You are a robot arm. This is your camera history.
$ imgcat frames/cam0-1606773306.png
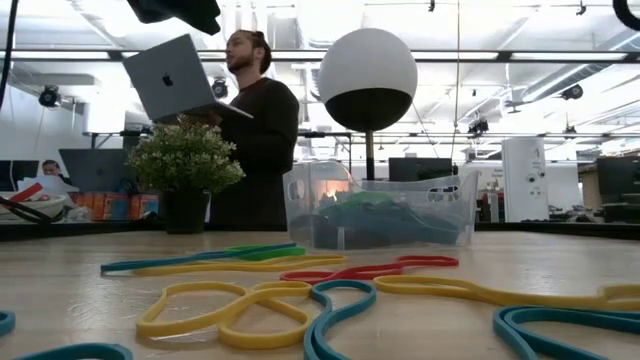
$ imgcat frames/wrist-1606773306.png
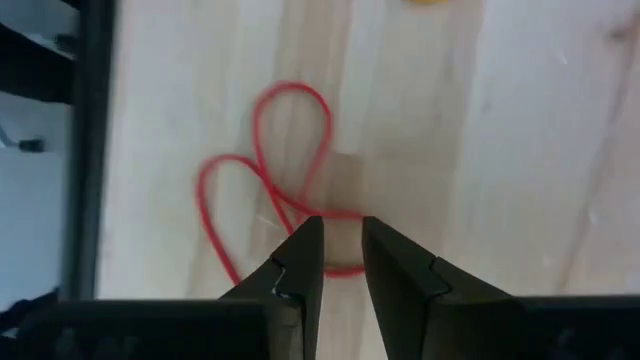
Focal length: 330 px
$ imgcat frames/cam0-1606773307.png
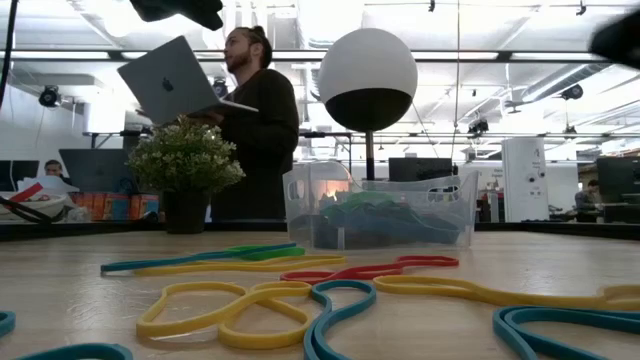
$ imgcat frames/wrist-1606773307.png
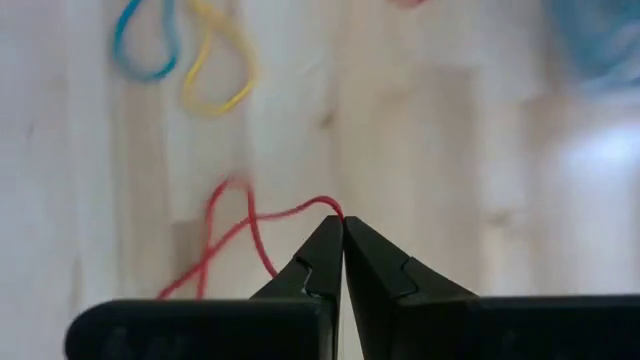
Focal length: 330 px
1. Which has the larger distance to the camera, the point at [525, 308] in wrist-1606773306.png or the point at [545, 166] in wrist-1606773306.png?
My answer is the point at [545, 166] in wrist-1606773306.png.
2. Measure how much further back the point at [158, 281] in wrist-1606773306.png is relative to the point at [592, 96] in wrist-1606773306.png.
1.4 inches.
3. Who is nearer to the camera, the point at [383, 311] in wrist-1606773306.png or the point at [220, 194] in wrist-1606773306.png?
The point at [383, 311] in wrist-1606773306.png is closer.
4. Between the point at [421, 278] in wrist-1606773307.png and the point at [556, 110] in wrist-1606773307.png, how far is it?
Approximately 7.9 inches.
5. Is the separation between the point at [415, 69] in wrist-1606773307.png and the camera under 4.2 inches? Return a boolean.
false
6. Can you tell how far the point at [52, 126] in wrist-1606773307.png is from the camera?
About 6.2 inches from the camera.
